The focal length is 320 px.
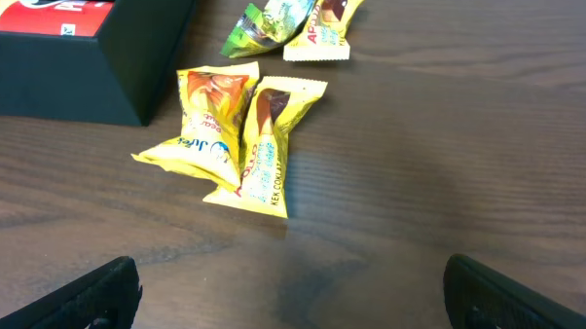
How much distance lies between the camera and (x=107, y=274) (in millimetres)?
82

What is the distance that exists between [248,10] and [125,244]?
0.199 m

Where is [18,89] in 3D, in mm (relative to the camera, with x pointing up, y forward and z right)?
(51, 208, -186)

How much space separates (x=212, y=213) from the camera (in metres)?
0.202

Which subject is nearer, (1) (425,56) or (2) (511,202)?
(2) (511,202)

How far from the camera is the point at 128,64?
0.207 m

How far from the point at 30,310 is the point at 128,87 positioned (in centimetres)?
17.6

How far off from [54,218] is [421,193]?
24.0cm

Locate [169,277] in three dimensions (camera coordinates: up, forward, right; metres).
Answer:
(-0.065, 0.180, -0.071)

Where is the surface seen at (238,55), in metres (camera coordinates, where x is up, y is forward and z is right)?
(0.096, 0.277, -0.048)

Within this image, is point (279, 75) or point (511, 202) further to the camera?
point (279, 75)

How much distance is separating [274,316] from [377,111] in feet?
0.557

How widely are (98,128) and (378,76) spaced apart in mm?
230

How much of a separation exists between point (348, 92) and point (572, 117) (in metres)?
0.186

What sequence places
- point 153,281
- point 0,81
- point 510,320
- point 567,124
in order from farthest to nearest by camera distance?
point 567,124 > point 0,81 > point 153,281 > point 510,320

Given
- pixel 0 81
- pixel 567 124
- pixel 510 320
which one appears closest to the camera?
pixel 510 320

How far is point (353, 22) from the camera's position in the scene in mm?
316

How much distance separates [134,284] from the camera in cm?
9.5

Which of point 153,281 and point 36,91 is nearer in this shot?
point 153,281

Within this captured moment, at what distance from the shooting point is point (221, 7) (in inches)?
12.56

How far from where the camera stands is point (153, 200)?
0.672 ft

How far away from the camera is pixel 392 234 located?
0.201 meters

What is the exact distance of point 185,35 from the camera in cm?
29.2
